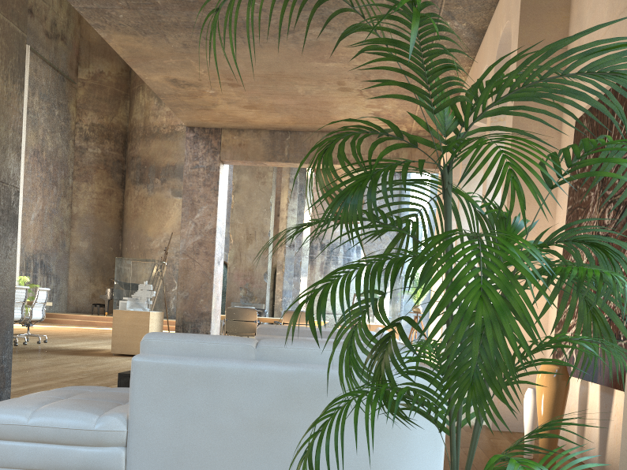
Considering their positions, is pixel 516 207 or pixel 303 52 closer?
pixel 516 207

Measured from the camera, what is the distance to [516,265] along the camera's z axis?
5.04ft

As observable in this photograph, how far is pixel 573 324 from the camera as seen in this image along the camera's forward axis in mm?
4458

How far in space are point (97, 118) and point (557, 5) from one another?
2369 cm

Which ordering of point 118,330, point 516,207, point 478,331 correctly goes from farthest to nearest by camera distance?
point 118,330 → point 516,207 → point 478,331

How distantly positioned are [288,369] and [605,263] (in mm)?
1484

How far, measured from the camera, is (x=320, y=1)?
7.16 ft

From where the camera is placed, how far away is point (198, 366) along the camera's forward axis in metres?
2.90

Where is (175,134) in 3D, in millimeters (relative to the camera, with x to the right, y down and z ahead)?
(-5010, -3605, 26028)

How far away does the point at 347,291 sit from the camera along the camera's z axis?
1.74 m

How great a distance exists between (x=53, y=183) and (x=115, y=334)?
15.6 meters

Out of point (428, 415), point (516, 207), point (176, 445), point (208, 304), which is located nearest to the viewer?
point (428, 415)

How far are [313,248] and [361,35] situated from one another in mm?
17554

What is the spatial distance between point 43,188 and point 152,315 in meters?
15.0

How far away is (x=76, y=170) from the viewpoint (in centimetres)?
2645

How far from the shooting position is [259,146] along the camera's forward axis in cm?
1189

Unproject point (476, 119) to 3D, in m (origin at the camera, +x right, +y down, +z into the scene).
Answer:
(0.45, -0.32, 2.00)

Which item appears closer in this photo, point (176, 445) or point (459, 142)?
point (459, 142)

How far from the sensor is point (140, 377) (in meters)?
2.91

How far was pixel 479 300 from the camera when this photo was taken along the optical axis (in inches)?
58.8

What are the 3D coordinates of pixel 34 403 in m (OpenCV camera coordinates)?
(-1.26, 0.76, 3.06)

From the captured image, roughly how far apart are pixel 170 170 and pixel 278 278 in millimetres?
9756

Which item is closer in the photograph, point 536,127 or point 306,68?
point 536,127
